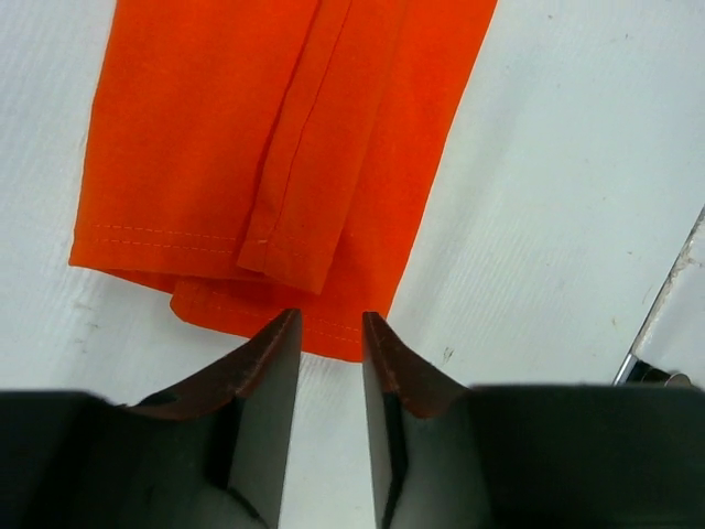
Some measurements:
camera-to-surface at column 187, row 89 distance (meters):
0.176
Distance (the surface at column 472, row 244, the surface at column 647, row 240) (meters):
0.133
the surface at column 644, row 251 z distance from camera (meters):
0.284
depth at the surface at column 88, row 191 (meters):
0.173
